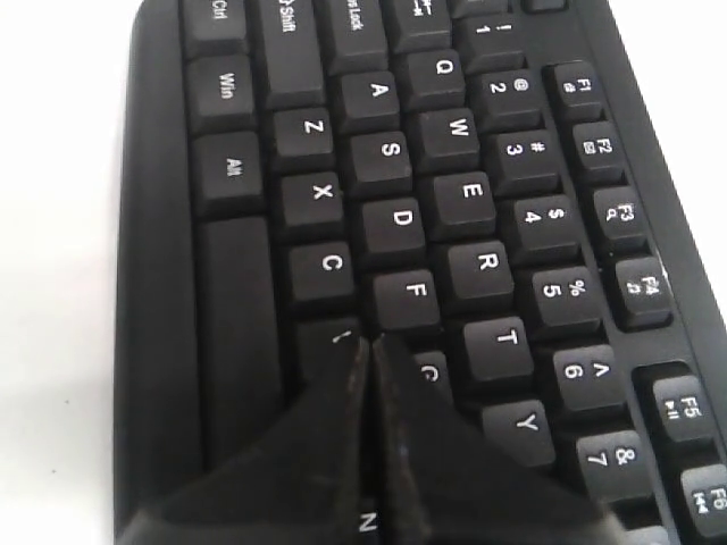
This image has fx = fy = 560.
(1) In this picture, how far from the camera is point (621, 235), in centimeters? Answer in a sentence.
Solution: Point (621, 235) appears at a camera distance of 13.9cm.
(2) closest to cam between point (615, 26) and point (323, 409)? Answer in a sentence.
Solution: Between point (615, 26) and point (323, 409), the one more in the foreground is point (323, 409).
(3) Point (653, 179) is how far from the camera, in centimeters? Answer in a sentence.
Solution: The camera's distance to point (653, 179) comes out to 14.8cm.
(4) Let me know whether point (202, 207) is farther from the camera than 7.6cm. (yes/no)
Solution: Yes.
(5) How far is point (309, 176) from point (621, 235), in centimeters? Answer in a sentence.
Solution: Point (621, 235) lies at a distance from point (309, 176) of about 7.9cm.
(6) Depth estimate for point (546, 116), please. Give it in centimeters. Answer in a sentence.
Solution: Point (546, 116) appears at a camera distance of 15.3cm.
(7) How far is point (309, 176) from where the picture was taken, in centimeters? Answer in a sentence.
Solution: In this image, the depth of point (309, 176) is roughly 14.1cm.
